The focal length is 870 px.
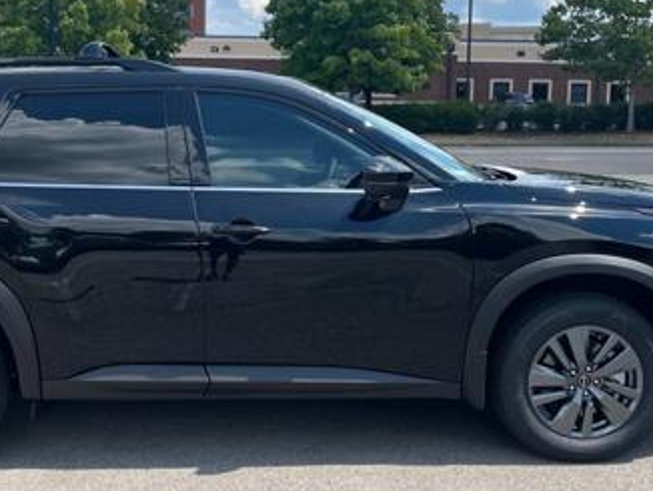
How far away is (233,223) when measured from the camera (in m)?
3.81

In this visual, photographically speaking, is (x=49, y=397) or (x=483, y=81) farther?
(x=483, y=81)

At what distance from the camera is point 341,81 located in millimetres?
33609

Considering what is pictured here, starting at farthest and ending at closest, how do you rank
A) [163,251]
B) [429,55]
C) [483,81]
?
[483,81] > [429,55] > [163,251]

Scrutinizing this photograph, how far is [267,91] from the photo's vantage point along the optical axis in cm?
401

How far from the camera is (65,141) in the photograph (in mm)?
3863

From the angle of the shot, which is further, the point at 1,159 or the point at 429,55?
the point at 429,55

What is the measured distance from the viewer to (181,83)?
3.99 metres

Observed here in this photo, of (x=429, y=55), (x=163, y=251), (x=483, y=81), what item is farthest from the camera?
(x=483, y=81)

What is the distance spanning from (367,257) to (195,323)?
810 mm

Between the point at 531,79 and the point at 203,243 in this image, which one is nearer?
the point at 203,243

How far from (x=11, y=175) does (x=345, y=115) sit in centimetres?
155

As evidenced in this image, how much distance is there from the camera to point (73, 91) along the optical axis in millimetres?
3913

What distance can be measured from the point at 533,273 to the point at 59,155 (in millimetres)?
2179

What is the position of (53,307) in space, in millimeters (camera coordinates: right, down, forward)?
(-1202, 275, 3749)

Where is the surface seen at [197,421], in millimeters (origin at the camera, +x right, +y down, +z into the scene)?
(-669, 907, 4503)

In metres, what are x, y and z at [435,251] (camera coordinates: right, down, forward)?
(0.47, 0.02, 3.94)

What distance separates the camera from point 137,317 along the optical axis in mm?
3798

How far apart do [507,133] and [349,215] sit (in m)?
33.1

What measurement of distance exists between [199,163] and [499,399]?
68.2 inches

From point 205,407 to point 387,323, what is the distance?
4.32ft

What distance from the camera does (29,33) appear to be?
29.1 metres

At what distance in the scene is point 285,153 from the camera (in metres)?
3.97
